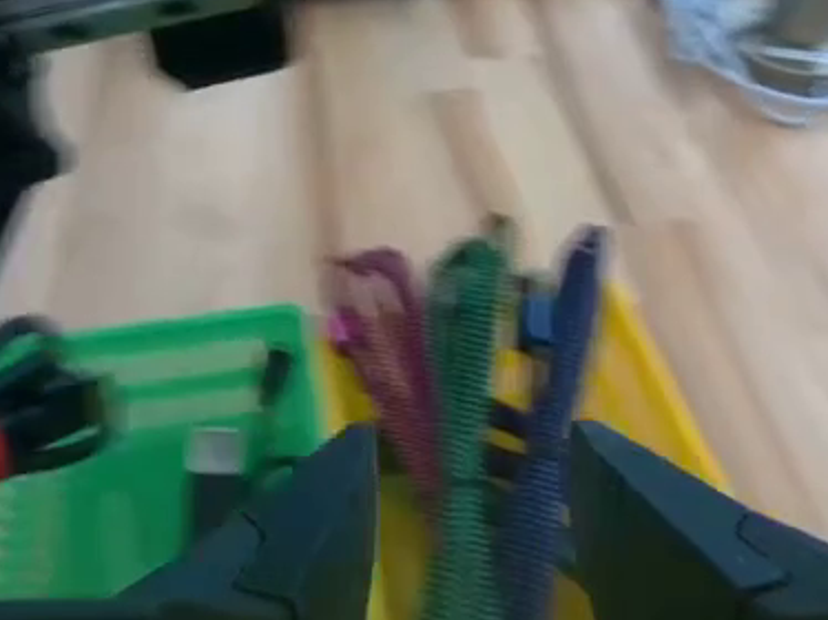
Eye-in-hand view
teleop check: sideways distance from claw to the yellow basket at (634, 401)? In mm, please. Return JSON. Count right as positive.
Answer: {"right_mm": 67}
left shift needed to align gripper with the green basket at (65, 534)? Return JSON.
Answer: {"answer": true}
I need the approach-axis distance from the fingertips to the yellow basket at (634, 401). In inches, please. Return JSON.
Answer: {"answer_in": 5.1}
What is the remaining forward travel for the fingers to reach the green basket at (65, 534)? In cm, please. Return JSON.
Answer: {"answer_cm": 12.1}
